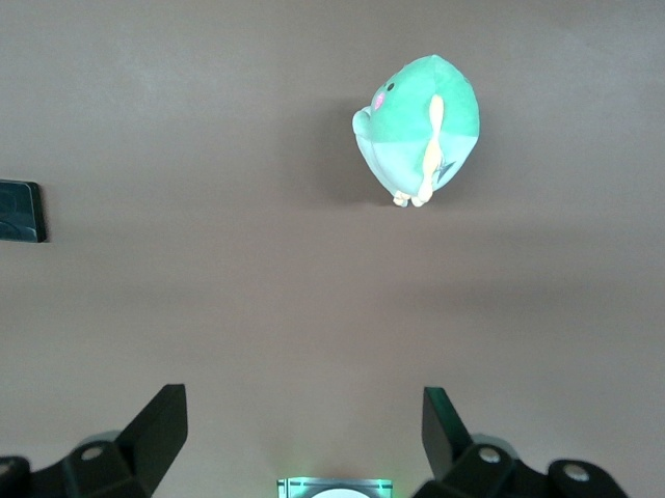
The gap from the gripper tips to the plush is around 26 cm.
